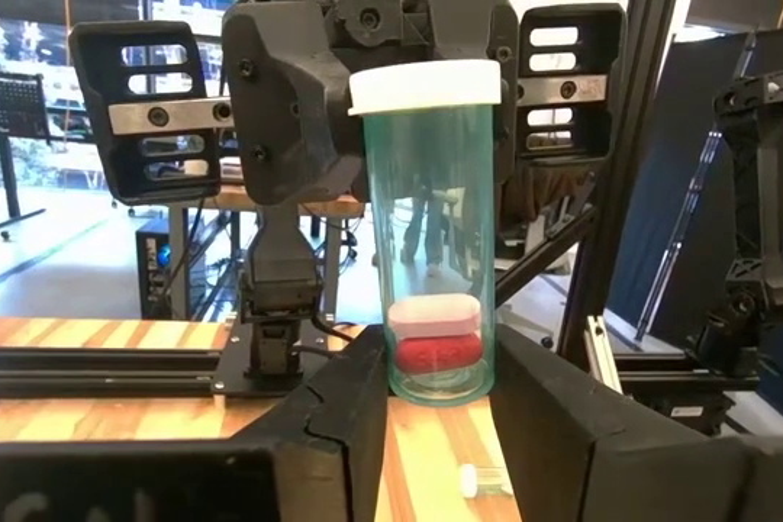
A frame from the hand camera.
What distance separates the white cap at pixel x=447, y=81 from the camera? Tell me briefly. -> Approximately 0.081 m.
wondering how long the white cap at pixel x=447, y=81 is
Tell me briefly. -> 0.027 m end to end.
